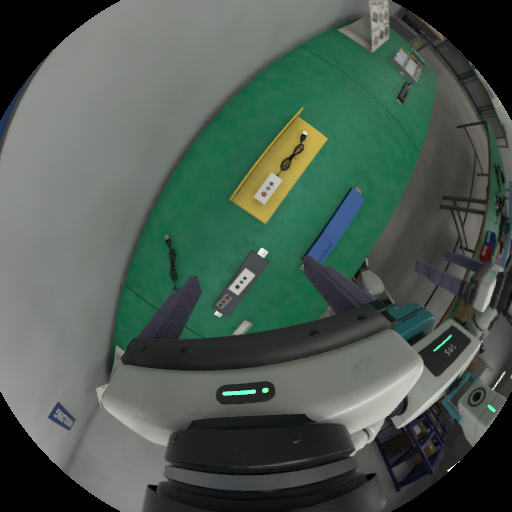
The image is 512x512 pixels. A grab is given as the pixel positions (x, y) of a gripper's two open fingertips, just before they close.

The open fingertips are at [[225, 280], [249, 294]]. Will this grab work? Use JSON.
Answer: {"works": true}

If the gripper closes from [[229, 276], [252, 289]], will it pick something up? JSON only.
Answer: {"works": true}

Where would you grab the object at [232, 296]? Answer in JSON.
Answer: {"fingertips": [[226, 279], [250, 293]]}

